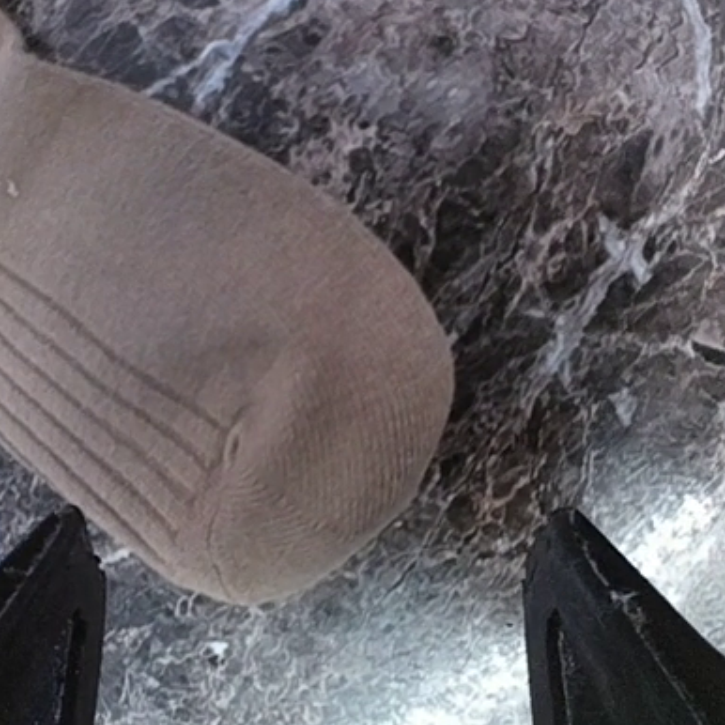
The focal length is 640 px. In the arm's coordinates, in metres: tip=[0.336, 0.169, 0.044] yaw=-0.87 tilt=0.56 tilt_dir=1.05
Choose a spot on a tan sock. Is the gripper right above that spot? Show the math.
Tan sock: at (177, 327)
Going straight down, the gripper lands at: (343, 495)
Offset right in the picture: about -0.031 m
Offset up in the picture: about 0.026 m
Picture right, in the arm's axes = (cos(yaw), sin(yaw)) = (cos(-0.87), sin(-0.87)) = (0.645, -0.764)
Picture up, in the arm's axes = (-sin(yaw), cos(yaw)) = (0.764, 0.645)
Move = offset right * picture right + offset up * picture up = -0.031 * (0.645, -0.764) + 0.026 * (0.764, 0.645) = (0.000, 0.040) m
New position = tip + move = (0.336, 0.169) + (0.000, 0.040) = (0.336, 0.209) m
Length of the move = sqrt(0.000^2 + 0.040^2) = 0.040 m
Lined up (within 0.02 m)? 0.040 >= 0.02, so no
